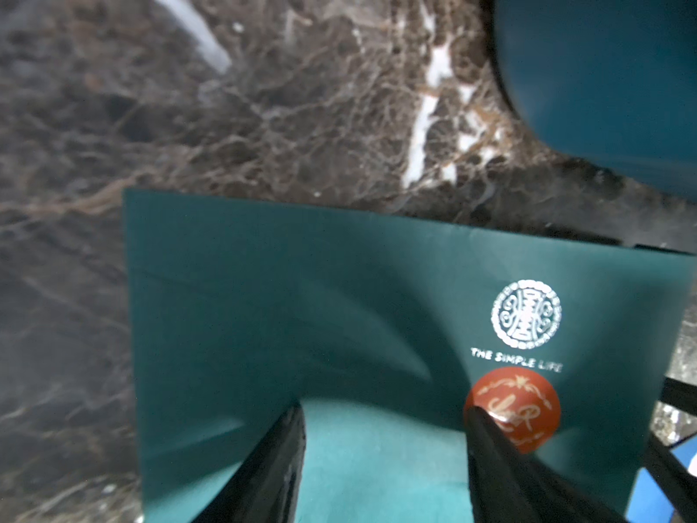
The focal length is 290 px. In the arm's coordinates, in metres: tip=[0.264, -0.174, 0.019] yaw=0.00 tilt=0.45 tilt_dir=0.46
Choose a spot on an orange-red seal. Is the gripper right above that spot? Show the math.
Orange-red seal: at (517, 408)
Spot straight below the gripper: (378, 420)
Error right in the image ~ 0.044 m
Error up in the image ~ 0.001 m
Image right, in the arm's axes = (cos(yaw), sin(yaw)) = (cos(0.00), sin(0.00)) = (1.000, 0.000)
Image up, in the arm's axes = (-sin(yaw), cos(yaw)) = (0.000, 1.000)
Move = error right * image right + error up * image up = 0.044 * (1.000, 0.000) + 0.001 * (0.000, 1.000) = (0.044, 0.001) m
Target = tip + move = (0.264, -0.174) + (0.044, 0.001) = (0.308, -0.173) m
Length of the move = sqrt(0.044**2 + 0.001**2) = 0.044 m
Lined up (within 0.02 m)? 0.044 >= 0.02, so no
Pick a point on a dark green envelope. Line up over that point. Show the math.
Dark green envelope: at (329, 295)
Spot straight below the gripper: (378, 420)
Error right in the image ~ -0.013 m
Error up in the image ~ 0.042 m
Image right, in the arm's axes = (cos(yaw), sin(yaw)) = (cos(0.00), sin(0.00)) = (1.000, 0.000)
Image up, in the arm's axes = (-sin(yaw), cos(yaw)) = (0.000, 1.000)
Move = error right * image right + error up * image up = -0.013 * (1.000, 0.000) + 0.042 * (0.000, 1.000) = (-0.013, 0.042) m
Target = tip + move = (0.264, -0.174) + (-0.013, 0.042) = (0.251, -0.132) m
Length of the move = sqrt((-0.013)**2 + 0.042**2) = 0.044 m
Lined up before moving (within 0.02 m)? 0.044 >= 0.02, so no
